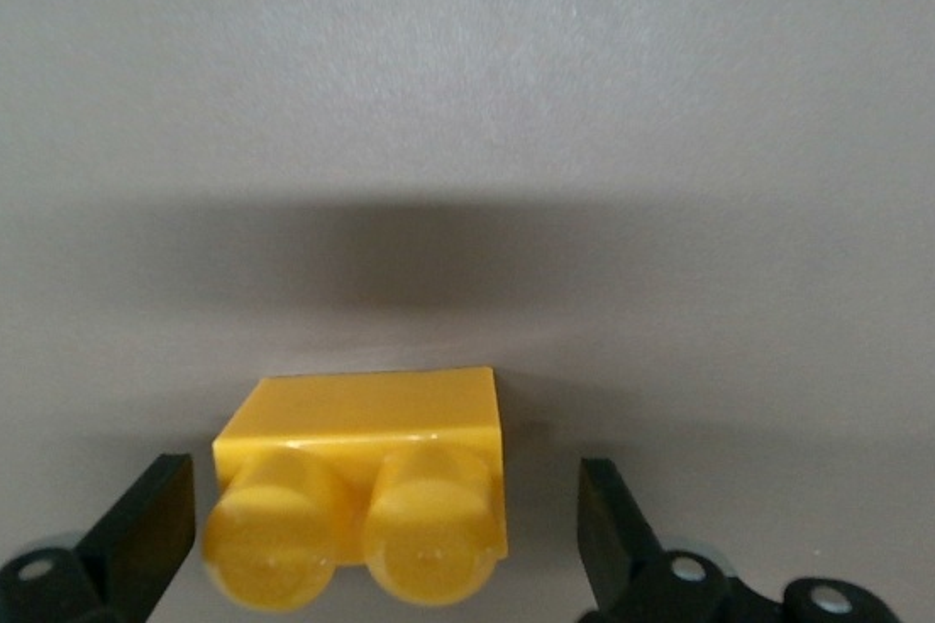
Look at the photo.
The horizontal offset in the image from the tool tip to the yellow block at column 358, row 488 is 0.5 cm to the left.
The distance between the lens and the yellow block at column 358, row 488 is 14.1 cm.
